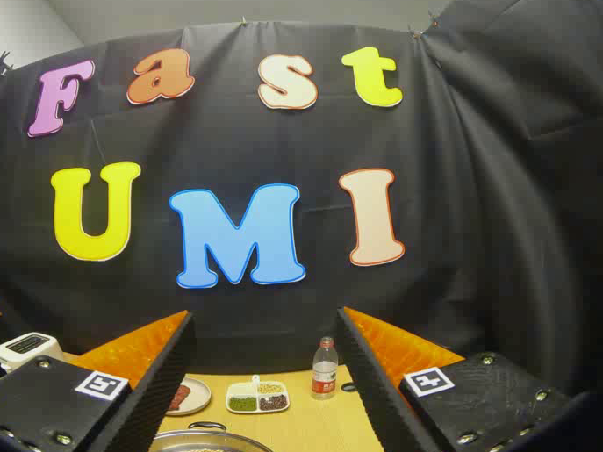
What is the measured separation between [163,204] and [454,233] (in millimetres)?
825

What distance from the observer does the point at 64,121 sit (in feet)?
1.905

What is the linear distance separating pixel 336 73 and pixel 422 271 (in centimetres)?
70.5

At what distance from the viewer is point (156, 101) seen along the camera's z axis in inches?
25.13

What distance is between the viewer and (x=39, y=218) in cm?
57.8

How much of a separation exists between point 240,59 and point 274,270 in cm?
68.5

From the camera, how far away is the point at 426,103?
2.451 ft

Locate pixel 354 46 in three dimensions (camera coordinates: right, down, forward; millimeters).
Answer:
(196, -638, 719)

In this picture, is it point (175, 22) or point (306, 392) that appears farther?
point (175, 22)

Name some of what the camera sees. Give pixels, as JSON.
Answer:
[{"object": "water bottle", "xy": [324, 370]}]

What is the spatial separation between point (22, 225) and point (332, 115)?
104.3cm

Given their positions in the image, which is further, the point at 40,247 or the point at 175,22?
the point at 175,22

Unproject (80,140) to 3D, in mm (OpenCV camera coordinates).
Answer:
(-649, -273, 601)

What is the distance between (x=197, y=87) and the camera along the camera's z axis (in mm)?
652

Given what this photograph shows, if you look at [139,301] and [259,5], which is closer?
[139,301]

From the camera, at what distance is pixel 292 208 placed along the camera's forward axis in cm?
70.3

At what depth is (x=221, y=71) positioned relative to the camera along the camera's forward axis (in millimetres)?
660

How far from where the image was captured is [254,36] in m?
0.669
